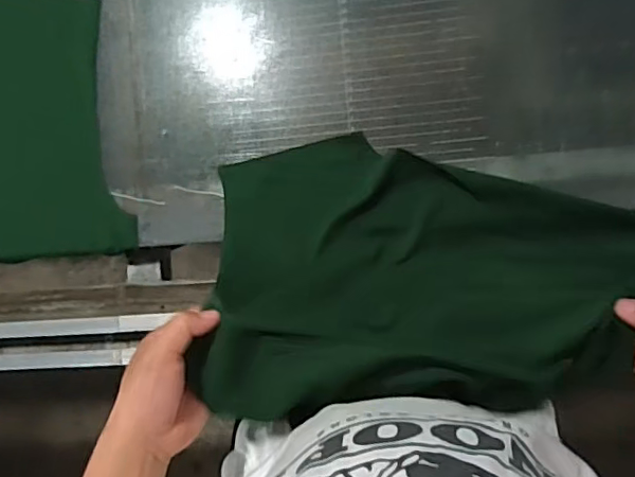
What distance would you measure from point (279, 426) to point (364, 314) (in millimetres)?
135

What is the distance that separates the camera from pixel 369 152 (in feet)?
1.94

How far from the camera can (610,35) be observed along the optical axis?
1.903 feet

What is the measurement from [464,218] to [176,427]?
323 millimetres

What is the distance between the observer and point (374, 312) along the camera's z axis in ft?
1.78

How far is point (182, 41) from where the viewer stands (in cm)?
62.2

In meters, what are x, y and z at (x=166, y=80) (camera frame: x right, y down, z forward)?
(-0.161, -0.169, 0.624)

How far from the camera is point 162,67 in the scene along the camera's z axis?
62.6 cm

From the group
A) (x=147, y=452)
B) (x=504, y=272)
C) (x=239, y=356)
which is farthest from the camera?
(x=504, y=272)

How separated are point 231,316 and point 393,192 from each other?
8.28 inches

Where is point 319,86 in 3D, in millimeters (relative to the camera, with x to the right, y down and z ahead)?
(1, -157, 609)

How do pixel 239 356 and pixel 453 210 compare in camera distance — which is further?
pixel 453 210

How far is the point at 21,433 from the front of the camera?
1619mm

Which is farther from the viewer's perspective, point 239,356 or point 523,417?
point 523,417

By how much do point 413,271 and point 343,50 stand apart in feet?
0.77

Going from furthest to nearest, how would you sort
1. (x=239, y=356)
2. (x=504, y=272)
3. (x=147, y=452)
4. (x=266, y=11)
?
(x=266, y=11)
(x=504, y=272)
(x=239, y=356)
(x=147, y=452)

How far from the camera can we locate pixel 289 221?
0.59 meters

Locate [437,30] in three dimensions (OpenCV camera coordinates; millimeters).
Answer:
(119, -206, 592)

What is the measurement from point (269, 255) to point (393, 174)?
14.6cm

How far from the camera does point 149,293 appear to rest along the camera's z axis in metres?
0.63

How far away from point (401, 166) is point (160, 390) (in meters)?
0.31

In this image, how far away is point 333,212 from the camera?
58.8 centimetres

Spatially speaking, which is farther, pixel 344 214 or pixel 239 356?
pixel 344 214
